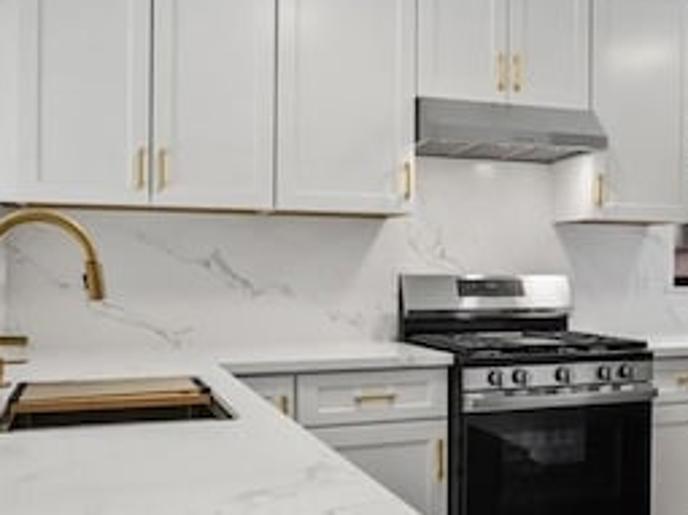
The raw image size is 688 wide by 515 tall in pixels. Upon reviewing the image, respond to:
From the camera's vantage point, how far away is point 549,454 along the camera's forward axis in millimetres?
2894

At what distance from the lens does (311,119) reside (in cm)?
298

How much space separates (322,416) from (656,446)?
1374 millimetres

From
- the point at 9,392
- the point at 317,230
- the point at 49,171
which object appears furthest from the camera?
the point at 317,230

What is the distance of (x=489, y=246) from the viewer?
353cm

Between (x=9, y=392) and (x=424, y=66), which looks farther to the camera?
(x=424, y=66)

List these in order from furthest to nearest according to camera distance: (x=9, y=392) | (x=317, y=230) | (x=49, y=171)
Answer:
(x=317, y=230) → (x=49, y=171) → (x=9, y=392)

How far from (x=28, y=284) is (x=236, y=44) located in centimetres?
112

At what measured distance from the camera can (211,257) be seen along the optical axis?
3202 mm

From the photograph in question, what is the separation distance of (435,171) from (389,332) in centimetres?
71

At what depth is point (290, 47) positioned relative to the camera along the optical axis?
296cm

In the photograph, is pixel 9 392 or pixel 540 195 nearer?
pixel 9 392

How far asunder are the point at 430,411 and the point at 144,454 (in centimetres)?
170

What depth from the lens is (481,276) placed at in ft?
11.4

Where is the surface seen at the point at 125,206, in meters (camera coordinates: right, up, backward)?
(-0.72, 0.17, -2.83)

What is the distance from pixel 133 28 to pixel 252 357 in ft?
3.80

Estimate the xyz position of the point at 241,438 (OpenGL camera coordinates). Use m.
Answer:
(-0.16, -0.30, -1.36)

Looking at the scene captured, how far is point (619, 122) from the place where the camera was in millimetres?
3342

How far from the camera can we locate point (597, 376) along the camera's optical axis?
9.72 feet

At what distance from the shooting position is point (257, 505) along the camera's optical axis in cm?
95

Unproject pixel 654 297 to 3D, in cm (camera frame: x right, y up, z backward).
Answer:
(148, -19, -381)

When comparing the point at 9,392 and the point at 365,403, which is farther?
the point at 365,403

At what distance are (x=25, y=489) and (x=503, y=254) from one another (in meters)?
2.74
